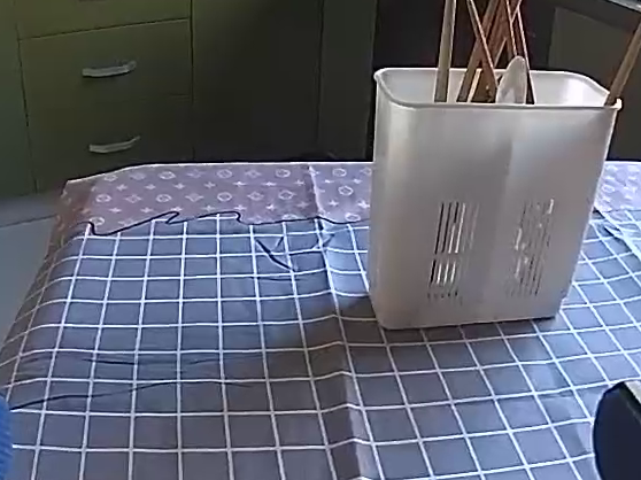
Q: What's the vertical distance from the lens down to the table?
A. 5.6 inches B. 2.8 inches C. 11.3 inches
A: C.
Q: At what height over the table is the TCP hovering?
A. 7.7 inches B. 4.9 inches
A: A.
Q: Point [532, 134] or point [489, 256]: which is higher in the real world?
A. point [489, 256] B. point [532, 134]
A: B.
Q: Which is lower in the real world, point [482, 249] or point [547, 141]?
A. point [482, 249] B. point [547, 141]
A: A.
